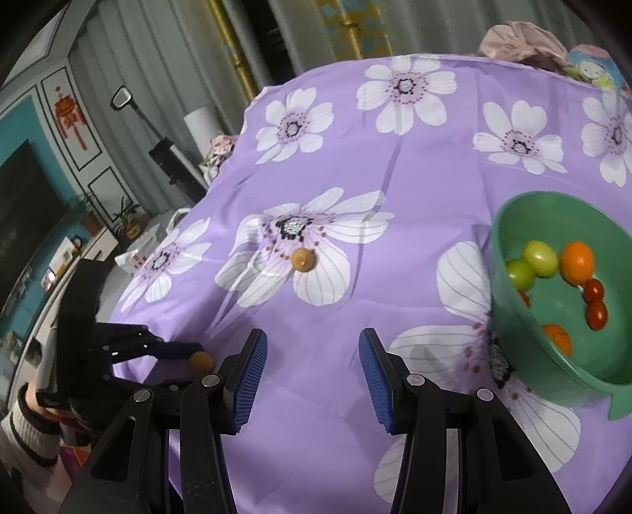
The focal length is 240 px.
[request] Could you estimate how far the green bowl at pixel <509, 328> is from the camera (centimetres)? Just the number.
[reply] 12.1
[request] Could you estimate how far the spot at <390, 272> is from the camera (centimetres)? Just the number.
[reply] 23.7
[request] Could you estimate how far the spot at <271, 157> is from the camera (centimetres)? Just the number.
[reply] 60.8
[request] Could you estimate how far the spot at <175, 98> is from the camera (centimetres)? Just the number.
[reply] 103.0
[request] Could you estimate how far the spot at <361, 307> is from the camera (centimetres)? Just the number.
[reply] 22.8
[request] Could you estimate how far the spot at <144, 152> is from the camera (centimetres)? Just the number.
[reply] 144.8
